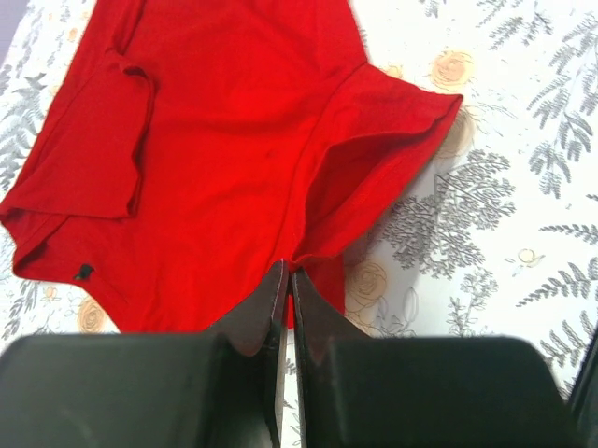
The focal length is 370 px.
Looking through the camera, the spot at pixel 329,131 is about 254 mm away.
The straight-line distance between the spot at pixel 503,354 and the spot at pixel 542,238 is 201 mm.
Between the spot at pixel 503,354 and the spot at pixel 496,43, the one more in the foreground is the spot at pixel 503,354.
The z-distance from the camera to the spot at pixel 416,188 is 230 mm.
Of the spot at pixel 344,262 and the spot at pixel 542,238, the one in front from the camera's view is the spot at pixel 542,238.
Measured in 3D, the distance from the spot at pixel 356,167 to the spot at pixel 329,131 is 44 mm.
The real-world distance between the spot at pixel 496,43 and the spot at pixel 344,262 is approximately 167 mm.
